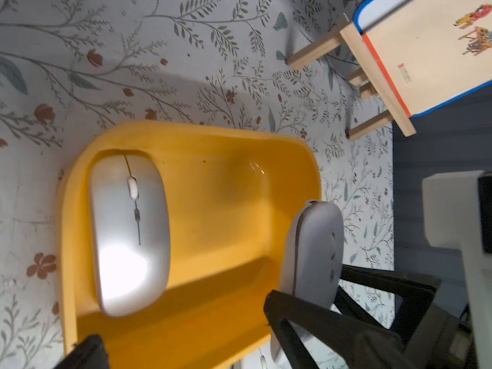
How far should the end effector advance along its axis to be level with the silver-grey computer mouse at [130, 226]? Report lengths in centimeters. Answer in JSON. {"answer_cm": 10.5}
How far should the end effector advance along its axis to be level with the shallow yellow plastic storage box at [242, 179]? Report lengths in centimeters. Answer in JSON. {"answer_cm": 21.4}
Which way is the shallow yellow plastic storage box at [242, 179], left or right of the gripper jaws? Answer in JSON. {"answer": "right"}
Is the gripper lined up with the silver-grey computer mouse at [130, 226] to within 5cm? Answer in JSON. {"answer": false}
